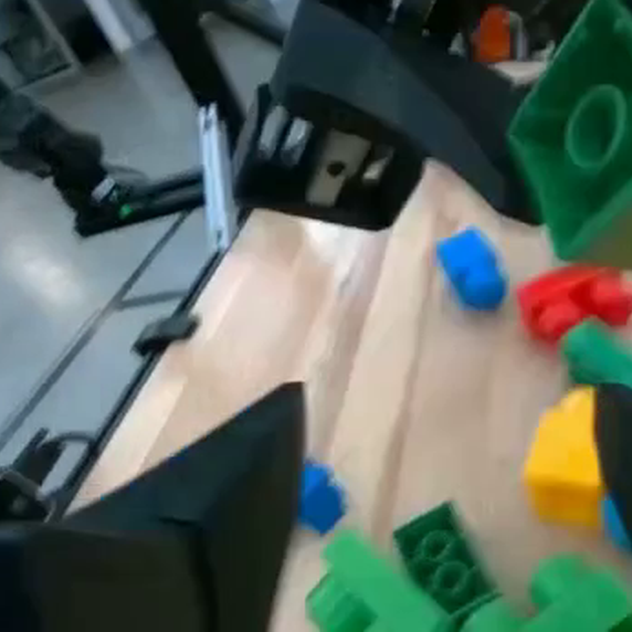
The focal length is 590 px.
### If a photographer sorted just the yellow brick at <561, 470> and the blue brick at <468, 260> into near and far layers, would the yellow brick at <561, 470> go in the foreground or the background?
The foreground

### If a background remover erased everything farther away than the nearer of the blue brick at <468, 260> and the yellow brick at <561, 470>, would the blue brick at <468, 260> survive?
No

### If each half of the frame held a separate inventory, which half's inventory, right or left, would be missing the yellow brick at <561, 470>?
Left

